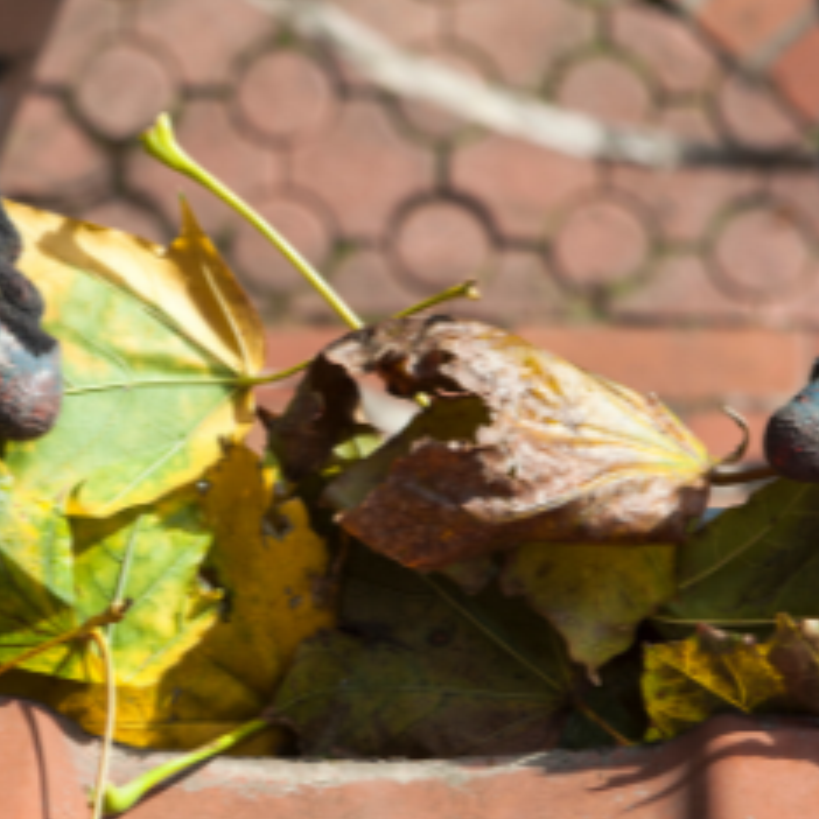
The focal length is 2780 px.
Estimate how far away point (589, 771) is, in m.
0.713
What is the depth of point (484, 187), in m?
2.083
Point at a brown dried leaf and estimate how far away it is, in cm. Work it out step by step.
Position in the image: (491, 446)
Edges: (288, 411), (705, 484)
Span in pixels = sqrt((705 - 288)^2 + (484 - 411)^2) = 423 px
True span ≈ 10.8 cm
Depth = focal length * true span / span in pixels = 2780 * 10.8 / 423 = 71.0 cm
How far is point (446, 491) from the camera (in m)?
0.701
